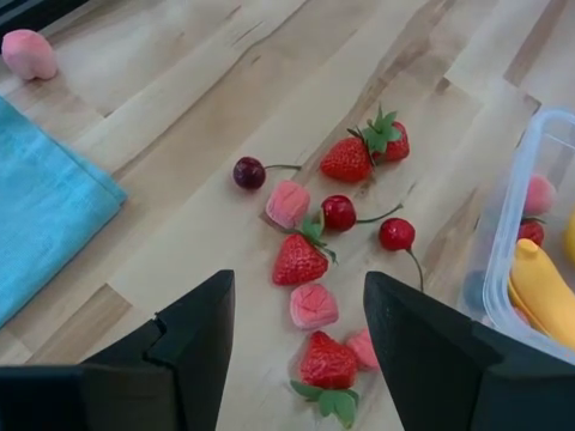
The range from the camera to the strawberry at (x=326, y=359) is 21.8 centimetres.
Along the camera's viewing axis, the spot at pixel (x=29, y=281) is 21.4 centimetres out.
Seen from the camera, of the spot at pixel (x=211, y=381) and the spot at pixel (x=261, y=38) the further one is the spot at pixel (x=261, y=38).
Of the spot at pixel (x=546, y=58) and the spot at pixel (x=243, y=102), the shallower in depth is the spot at pixel (x=243, y=102).
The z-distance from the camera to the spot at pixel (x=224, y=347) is 9.0 centimetres.
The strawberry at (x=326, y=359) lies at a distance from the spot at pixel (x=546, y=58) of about 38.8 centimetres.
